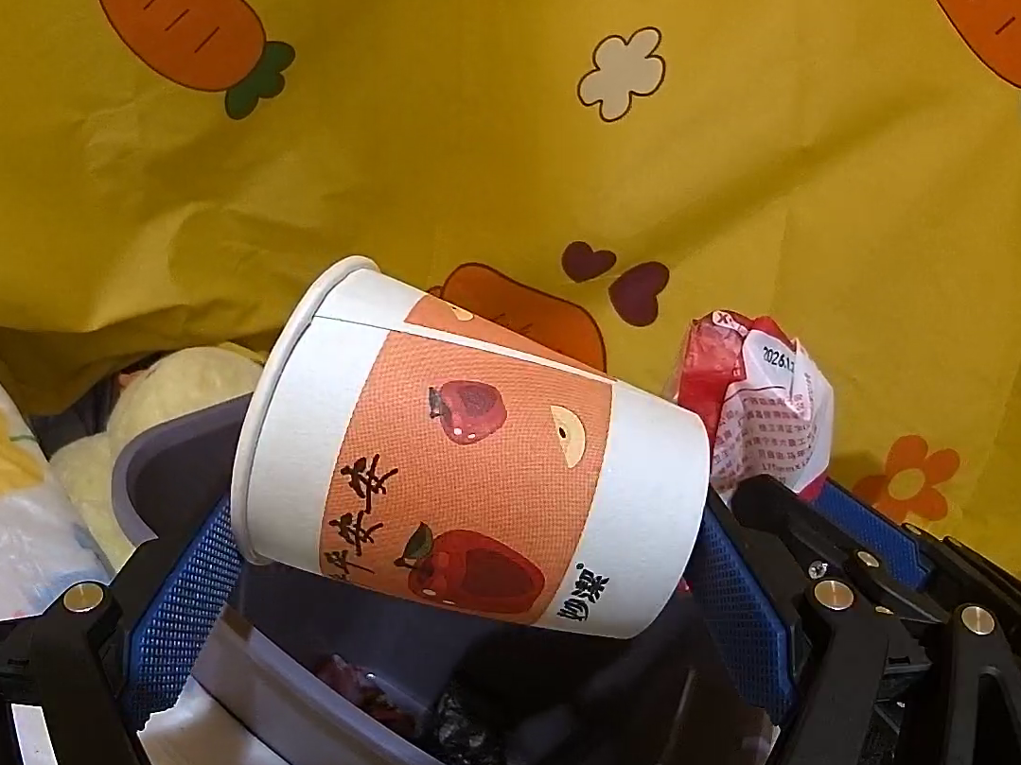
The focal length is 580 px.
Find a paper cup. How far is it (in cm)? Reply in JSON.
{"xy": [420, 453], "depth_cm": 9.2}
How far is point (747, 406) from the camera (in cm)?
13.9
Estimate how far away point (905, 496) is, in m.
0.313
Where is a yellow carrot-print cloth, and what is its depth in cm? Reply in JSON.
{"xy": [89, 35], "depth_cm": 28.1}
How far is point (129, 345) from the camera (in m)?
0.398
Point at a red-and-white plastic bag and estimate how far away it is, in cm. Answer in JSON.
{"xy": [762, 397], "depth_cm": 13.7}
